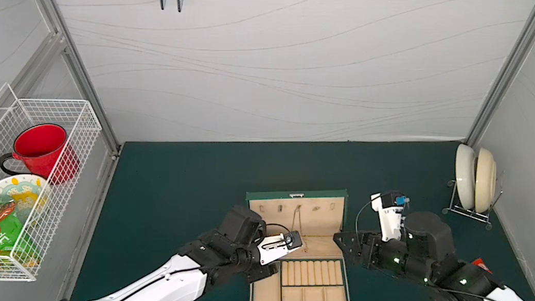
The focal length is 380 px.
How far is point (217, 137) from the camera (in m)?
1.243
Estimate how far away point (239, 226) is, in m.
0.652
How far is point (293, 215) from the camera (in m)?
0.883
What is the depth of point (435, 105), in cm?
117.3
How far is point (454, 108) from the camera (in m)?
1.175
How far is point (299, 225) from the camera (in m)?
0.899
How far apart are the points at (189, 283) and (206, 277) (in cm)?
3.1
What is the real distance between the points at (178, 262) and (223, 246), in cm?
9.1
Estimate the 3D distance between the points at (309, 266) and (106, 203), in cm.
62.0
